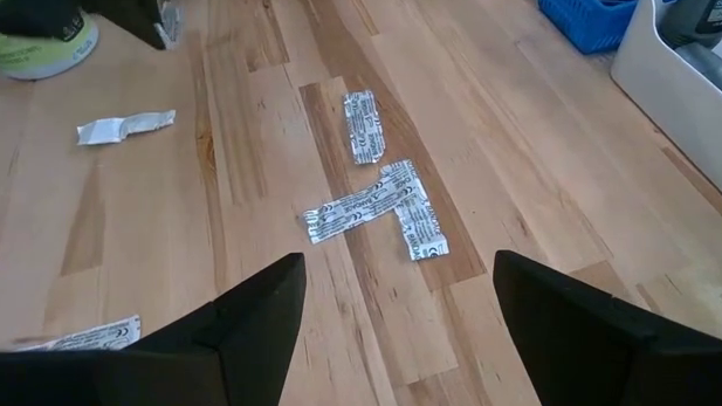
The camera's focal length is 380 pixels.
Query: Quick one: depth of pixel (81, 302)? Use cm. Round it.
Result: I'd estimate 28 centimeters.
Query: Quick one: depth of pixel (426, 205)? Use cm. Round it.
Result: I'd estimate 29 centimeters.
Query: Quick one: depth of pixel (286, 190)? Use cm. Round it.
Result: I'd estimate 31 centimeters.
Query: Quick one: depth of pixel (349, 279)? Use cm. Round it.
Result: I'd estimate 27 centimeters.
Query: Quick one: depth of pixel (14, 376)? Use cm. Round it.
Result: I'd estimate 4 centimeters.
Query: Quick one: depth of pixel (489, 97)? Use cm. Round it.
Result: I'd estimate 35 centimeters.
